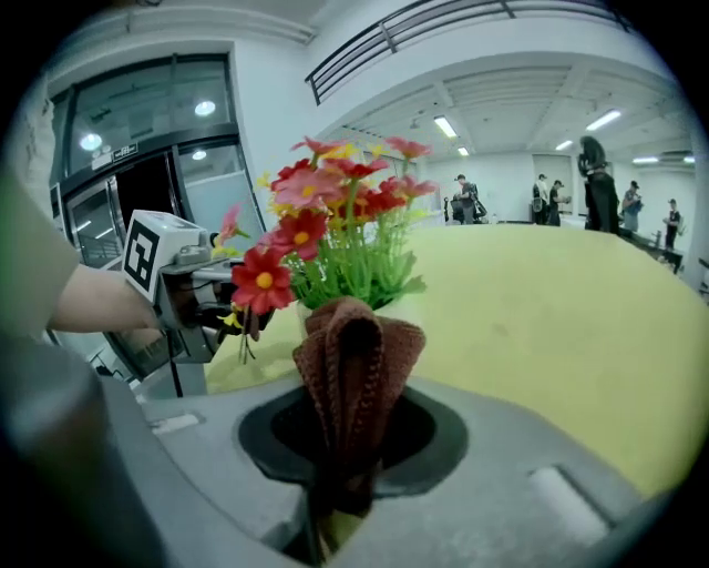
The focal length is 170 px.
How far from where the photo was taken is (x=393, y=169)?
423.8 centimetres

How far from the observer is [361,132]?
2.833 meters

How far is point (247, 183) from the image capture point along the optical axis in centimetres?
198.1

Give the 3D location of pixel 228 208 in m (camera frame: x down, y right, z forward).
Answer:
(-1.106, -1.788, 1.881)

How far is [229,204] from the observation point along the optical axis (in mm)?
1881

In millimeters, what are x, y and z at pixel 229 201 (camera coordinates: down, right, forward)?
(-1204, -1780, 1871)

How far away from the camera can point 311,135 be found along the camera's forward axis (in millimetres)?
2166

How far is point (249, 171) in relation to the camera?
5.985 feet

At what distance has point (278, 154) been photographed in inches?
75.66

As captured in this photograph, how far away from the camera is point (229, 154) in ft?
5.619

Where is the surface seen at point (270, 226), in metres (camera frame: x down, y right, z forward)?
(-0.845, -1.204, 2.129)

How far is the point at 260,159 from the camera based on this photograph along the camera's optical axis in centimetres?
176.9

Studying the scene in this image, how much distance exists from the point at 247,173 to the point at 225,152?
50.3 centimetres
